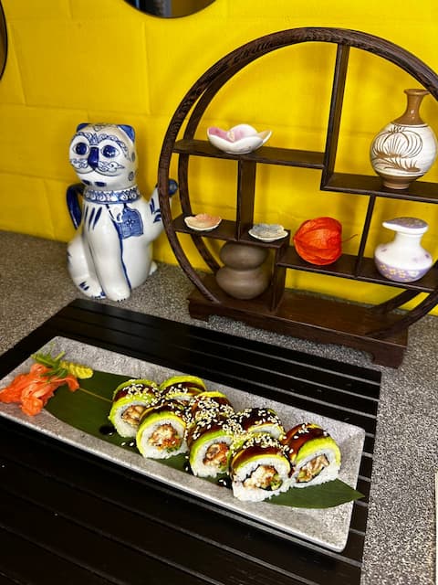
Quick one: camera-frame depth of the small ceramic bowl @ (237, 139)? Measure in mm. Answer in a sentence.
Along the camera's viewing axis, the small ceramic bowl @ (237, 139) is 698 millimeters out.
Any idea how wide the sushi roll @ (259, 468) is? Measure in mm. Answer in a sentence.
The real-world width of the sushi roll @ (259, 468) is close to 51 millimeters.
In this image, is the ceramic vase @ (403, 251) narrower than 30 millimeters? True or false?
False.
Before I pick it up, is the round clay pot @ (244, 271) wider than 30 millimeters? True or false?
True.
